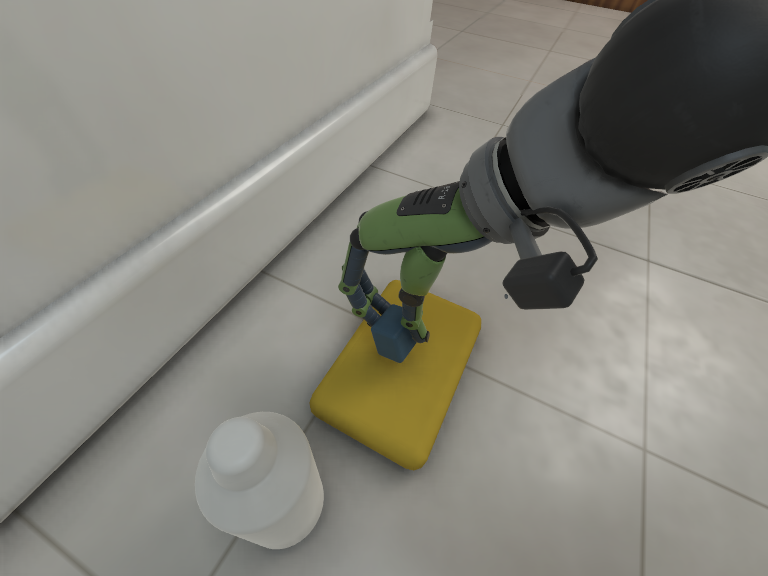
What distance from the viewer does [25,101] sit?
0.22m

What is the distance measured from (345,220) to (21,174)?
38.8 centimetres

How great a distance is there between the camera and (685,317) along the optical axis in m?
0.49

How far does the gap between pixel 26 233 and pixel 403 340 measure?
292 millimetres

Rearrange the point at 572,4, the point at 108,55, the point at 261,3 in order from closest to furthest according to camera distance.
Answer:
the point at 108,55 → the point at 261,3 → the point at 572,4

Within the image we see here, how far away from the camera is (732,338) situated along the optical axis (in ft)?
1.55

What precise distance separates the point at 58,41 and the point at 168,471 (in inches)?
13.50

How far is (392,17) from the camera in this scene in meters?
0.56

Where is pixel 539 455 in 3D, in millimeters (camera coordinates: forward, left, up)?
(361, -159, -171)

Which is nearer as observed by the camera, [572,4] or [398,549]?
[398,549]

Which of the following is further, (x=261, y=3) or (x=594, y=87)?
(x=261, y=3)

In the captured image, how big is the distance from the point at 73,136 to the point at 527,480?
0.47 m

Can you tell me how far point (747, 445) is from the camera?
0.38 metres

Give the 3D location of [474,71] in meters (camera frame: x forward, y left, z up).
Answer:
(1.037, -0.265, 0.634)

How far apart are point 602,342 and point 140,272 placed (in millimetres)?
524

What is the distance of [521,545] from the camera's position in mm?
312

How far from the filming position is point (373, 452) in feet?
1.16

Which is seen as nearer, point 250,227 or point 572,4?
point 250,227

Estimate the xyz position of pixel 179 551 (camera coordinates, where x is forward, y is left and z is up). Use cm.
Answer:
(29.4, 17.0, -21.9)

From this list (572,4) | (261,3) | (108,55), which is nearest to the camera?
(108,55)

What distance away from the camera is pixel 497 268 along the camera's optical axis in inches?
20.78

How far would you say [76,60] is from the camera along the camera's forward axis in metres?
0.23

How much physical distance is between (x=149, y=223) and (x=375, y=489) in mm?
323
